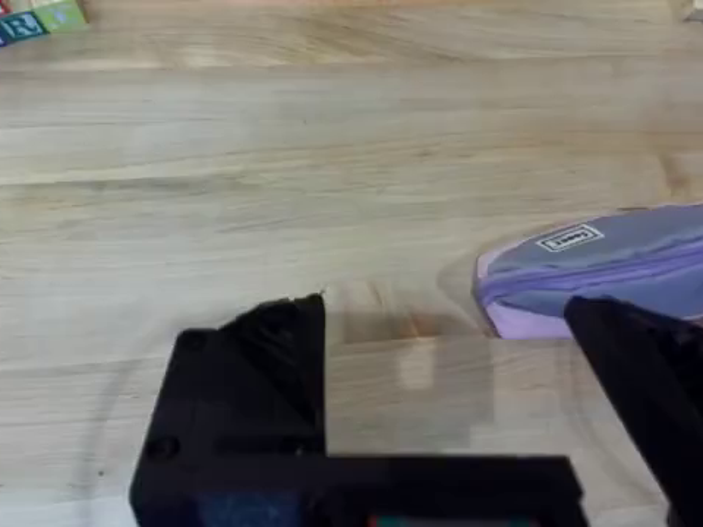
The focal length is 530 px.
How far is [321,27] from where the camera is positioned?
0.446 m

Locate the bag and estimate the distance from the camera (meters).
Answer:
(652, 264), 0.337 meters

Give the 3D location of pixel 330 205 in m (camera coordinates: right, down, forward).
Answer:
(-0.017, -0.045, 0.418)

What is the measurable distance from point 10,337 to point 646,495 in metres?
0.481

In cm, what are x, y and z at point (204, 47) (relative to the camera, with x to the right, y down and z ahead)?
(-12.0, -17.5, 43.0)

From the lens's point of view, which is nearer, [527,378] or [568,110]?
[527,378]

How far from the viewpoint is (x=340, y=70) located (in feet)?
1.447

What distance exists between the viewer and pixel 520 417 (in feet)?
1.333

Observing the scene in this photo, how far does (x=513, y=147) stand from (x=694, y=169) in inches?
6.20

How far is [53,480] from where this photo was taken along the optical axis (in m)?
0.356

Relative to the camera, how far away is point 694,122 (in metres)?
0.473

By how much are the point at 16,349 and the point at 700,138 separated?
22.48 inches

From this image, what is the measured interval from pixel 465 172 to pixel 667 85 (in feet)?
0.661

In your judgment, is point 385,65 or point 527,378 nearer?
point 527,378

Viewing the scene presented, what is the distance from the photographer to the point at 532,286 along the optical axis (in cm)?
35.8

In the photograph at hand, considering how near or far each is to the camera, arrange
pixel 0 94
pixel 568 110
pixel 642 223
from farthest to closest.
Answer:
1. pixel 568 110
2. pixel 0 94
3. pixel 642 223

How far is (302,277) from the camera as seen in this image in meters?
0.405

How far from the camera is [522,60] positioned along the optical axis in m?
0.464
